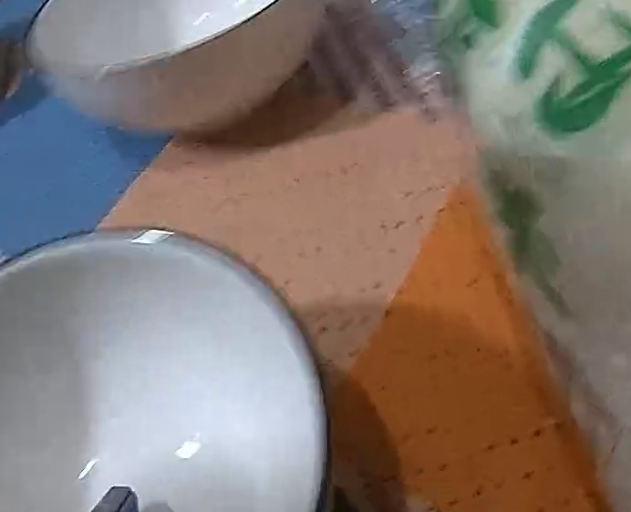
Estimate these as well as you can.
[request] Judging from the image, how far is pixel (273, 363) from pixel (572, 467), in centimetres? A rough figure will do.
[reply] Just about 9 cm.
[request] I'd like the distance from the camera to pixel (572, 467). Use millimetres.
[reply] Approximately 160 mm.
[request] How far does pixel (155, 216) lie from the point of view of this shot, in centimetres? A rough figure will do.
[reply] Roughly 25 cm from the viewpoint.
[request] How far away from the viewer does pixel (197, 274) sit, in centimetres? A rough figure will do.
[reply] Depth: 14 cm.
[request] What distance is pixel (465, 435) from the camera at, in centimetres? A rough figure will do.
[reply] That's 17 cm.
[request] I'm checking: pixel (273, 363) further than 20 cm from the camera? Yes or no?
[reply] no
